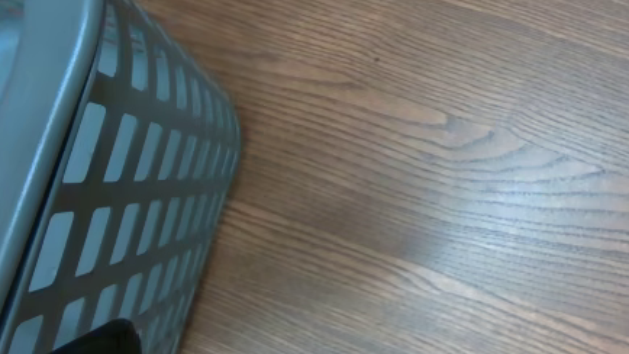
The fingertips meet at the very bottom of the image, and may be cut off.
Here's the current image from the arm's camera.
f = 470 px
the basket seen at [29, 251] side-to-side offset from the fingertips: Left 0.105 meters.
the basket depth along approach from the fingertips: 0.045 meters.
